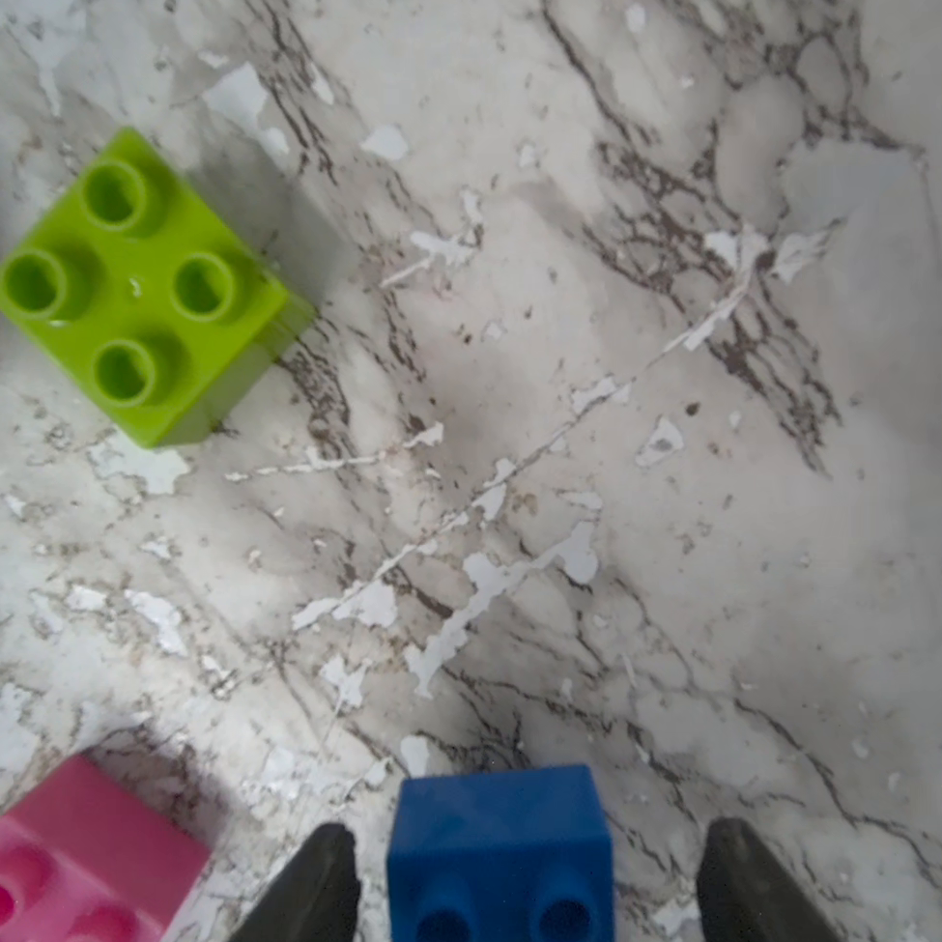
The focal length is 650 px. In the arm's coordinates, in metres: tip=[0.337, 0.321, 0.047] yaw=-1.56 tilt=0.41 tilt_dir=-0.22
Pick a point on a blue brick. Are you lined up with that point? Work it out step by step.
Blue brick: pixel (499, 884)
Where the gripper would land: (517, 866)
Gap right in the picture: about -0.003 m
Gap up in the picture: about 0.002 m
Picture right, in the arm's axes = (cos(yaw), sin(yaw)) = (cos(-1.56), sin(-1.56)) = (0.011, -1.000)
Picture up, in the arm's axes = (-sin(yaw), cos(yaw)) = (1.000, 0.011)
Move = gap right * picture right + gap up * picture up = -0.003 * (0.011, -1.000) + 0.002 * (1.000, 0.011) = (0.002, 0.003) m
New position = tip + move = (0.337, 0.321) + (0.002, 0.003) = (0.339, 0.324) m
Distance to move = sqrt(0.002^2 + 0.003^2) = 0.004 m
Lined up (within 0.02 m)? 0.004 < 0.02, so yes
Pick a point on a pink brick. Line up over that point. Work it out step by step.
Pink brick: pixel (47, 911)
Where the gripper would land: (517, 866)
Gap right in the picture: about -0.075 m
Gap up in the picture: about -0.013 m
Picture right, in the arm's axes = (cos(yaw), sin(yaw)) = (cos(-1.56), sin(-1.56)) = (0.011, -1.000)
Picture up, in the arm's axes = (-sin(yaw), cos(yaw)) = (1.000, 0.011)
Move = gap right * picture right + gap up * picture up = -0.075 * (0.011, -1.000) + (-0.013) * (1.000, 0.011) = (-0.014, 0.075) m
New position = tip + move = (0.337, 0.321) + (-0.014, 0.075) = (0.323, 0.396) m
Distance to move = sqrt((-0.014)^2 + 0.075^2) = 0.076 m
Lined up before the move (within 0.02 m)? 0.076 >= 0.02, so no
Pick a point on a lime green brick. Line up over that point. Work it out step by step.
Lime green brick: pixel (138, 287)
Where the gripper would land: (517, 866)
Gap right in the picture: about -0.056 m
Gap up in the picture: about 0.080 m
Picture right, in the arm's axes = (cos(yaw), sin(yaw)) = (cos(-1.56), sin(-1.56)) = (0.011, -1.000)
Picture up, in the arm's axes = (-sin(yaw), cos(yaw)) = (1.000, 0.011)
Move = gap right * picture right + gap up * picture up = -0.056 * (0.011, -1.000) + 0.080 * (1.000, 0.011) = (0.079, 0.057) m
New position = tip + move = (0.337, 0.321) + (0.079, 0.057) = (0.416, 0.378) m
Distance to move = sqrt(0.079^2 + 0.057^2) = 0.097 m
Lined up before the move (within 0.02 m)? 0.097 >= 0.02, so no
